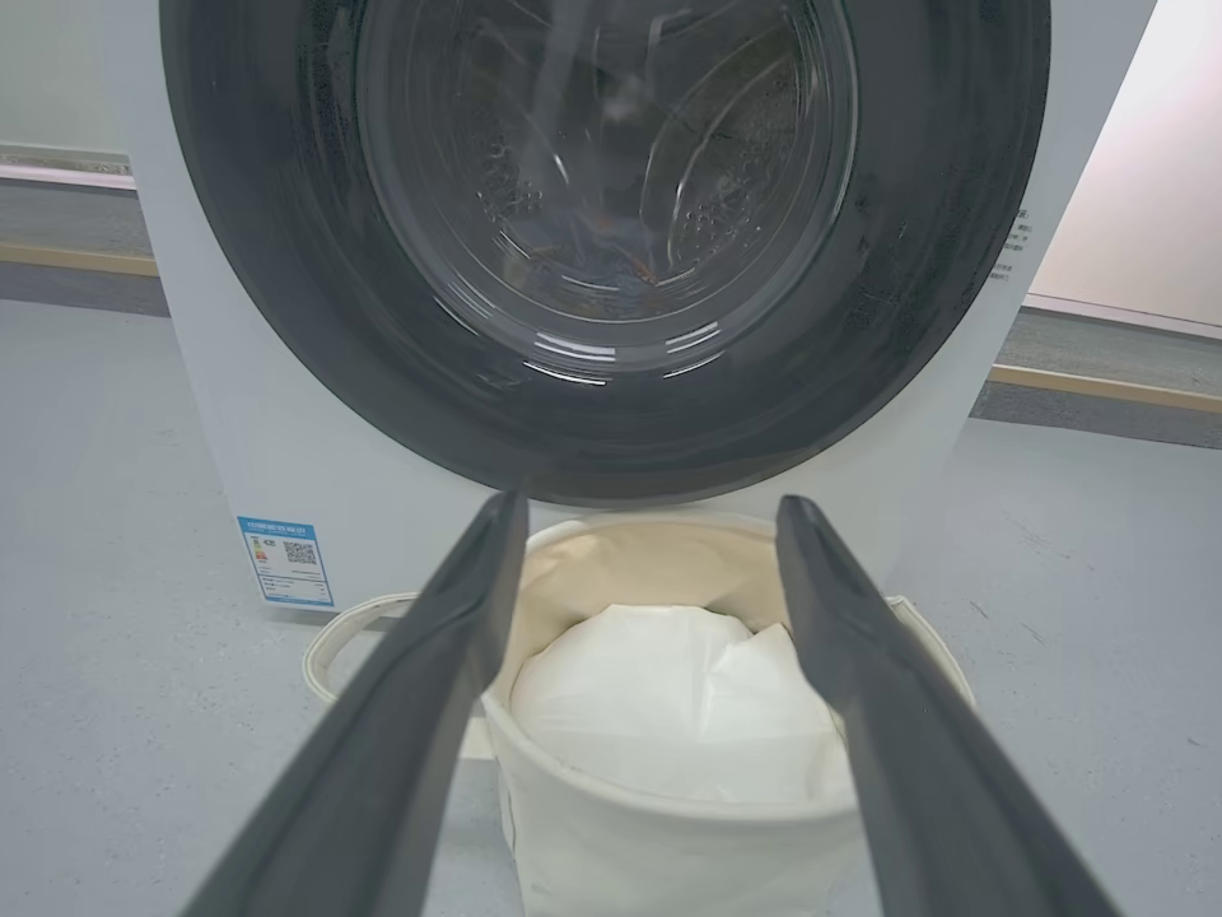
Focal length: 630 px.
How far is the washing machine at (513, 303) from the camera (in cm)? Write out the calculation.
Physical size ≈ 59.5 cm
Edges: (169, 303), (1018, 303)
Size in pixels = 1018 - 169 = 849 px
Depth = focal length · physical size / size in pixels = 630 · 59.5 / 849 = 44.2 cm
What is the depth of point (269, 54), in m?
0.329
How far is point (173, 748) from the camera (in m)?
0.526
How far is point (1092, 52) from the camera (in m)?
0.349
